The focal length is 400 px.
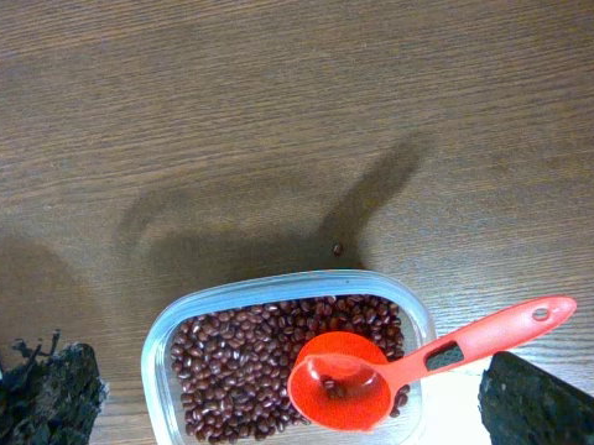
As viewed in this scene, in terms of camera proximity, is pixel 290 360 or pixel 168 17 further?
pixel 168 17

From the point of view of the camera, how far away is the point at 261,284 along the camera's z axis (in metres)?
0.215

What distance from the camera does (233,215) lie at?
280 millimetres

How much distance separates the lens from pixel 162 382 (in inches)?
8.84

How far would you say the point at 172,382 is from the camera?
9.10 inches

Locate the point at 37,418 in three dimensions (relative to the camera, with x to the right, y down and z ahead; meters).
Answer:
(-0.048, 0.036, 0.073)

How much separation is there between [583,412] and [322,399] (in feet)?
0.653

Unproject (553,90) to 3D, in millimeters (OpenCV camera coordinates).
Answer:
(167, -86, 260)

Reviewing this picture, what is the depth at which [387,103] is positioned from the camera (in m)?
0.265

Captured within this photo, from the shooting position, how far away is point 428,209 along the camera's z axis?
0.896 feet

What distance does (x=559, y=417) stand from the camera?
7.0cm

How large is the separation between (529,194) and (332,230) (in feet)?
0.441

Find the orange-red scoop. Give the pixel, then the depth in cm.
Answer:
(339,382), 24.8 cm

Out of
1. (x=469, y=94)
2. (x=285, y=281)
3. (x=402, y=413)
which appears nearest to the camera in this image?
(x=285, y=281)

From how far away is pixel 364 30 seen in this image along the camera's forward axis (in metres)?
0.262

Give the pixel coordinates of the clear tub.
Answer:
[165, 339]

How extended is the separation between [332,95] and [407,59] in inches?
2.13

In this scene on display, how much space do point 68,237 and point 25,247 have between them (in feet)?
0.113

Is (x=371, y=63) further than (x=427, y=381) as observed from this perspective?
Yes
